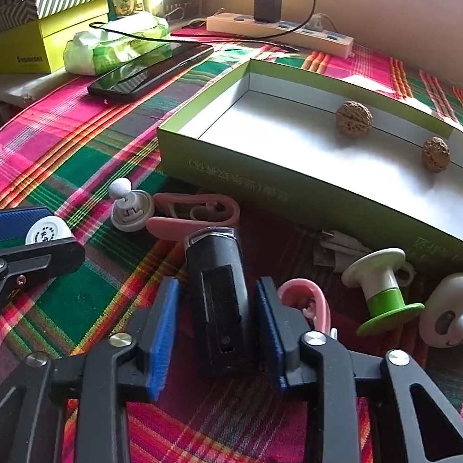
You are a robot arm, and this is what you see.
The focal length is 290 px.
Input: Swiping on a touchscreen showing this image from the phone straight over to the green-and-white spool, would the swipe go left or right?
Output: right
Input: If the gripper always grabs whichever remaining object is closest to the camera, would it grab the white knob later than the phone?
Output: no
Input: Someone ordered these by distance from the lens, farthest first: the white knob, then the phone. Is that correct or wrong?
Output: wrong
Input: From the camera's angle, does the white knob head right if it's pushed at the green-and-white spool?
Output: yes
